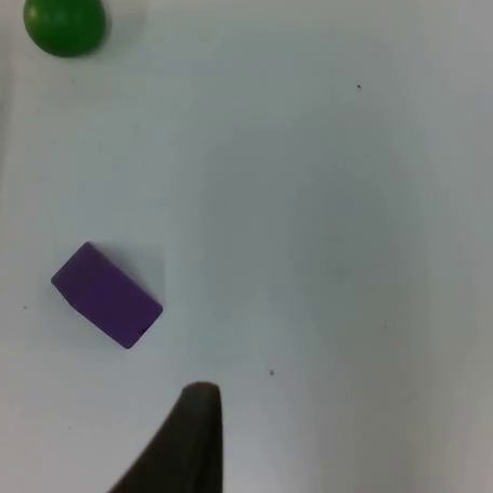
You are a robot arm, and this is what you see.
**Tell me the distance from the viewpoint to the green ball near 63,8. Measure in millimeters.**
The depth is 372 mm.

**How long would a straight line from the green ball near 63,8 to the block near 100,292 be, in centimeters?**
I'd say 16.1 cm.

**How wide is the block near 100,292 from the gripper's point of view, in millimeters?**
I'd say 31 mm.

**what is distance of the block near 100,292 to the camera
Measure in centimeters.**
Around 34.9 cm.

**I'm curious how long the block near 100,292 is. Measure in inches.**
2.4 in, roughly.

